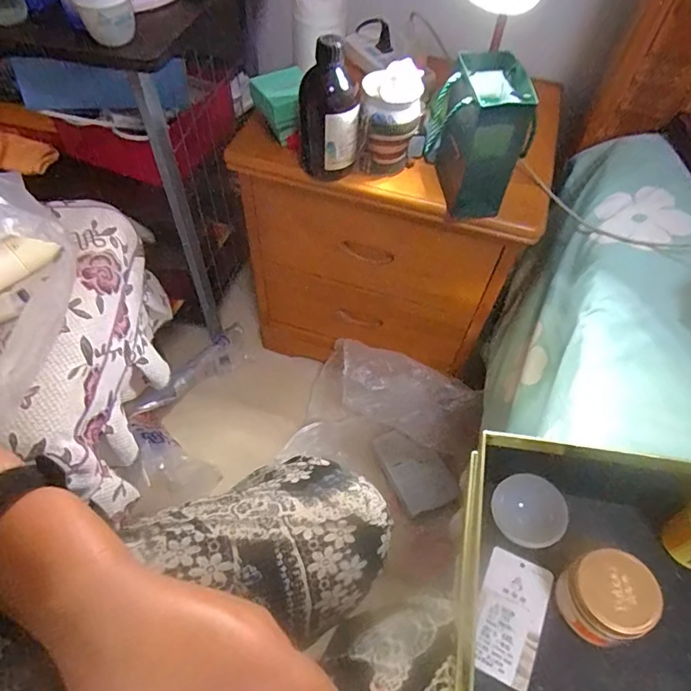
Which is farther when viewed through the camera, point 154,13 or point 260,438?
point 260,438

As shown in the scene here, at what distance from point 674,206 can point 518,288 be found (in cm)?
28.0

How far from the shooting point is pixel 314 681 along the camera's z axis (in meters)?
0.218

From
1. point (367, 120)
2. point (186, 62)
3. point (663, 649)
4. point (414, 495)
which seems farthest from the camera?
point (414, 495)

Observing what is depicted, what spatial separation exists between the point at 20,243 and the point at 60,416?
21.3cm

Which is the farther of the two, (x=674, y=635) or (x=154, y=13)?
(x=154, y=13)

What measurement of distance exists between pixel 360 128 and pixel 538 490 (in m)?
0.465

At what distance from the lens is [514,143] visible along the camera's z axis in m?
0.545

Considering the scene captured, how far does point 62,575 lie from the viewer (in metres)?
0.214

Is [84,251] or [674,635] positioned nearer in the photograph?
[674,635]

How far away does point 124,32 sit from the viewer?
0.548 metres

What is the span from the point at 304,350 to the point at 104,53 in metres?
0.614

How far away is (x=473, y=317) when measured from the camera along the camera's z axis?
2.641ft

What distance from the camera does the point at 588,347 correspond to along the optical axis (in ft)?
1.731

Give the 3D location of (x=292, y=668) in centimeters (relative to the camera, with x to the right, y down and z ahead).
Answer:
(-2.4, 14.3, 21.7)

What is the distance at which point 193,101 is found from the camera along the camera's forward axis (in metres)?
0.768

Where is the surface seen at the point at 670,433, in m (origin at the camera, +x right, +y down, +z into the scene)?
(0.309, 0.083, 0.464)

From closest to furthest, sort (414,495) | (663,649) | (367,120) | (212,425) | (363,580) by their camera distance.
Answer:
(663,649) < (363,580) < (367,120) < (414,495) < (212,425)

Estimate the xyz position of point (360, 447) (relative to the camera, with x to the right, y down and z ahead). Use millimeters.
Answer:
(29, 191, 916)

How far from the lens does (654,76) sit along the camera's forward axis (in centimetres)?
65.5

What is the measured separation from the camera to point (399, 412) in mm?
846

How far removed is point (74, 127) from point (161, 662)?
31.28 inches

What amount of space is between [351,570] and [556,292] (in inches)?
17.17
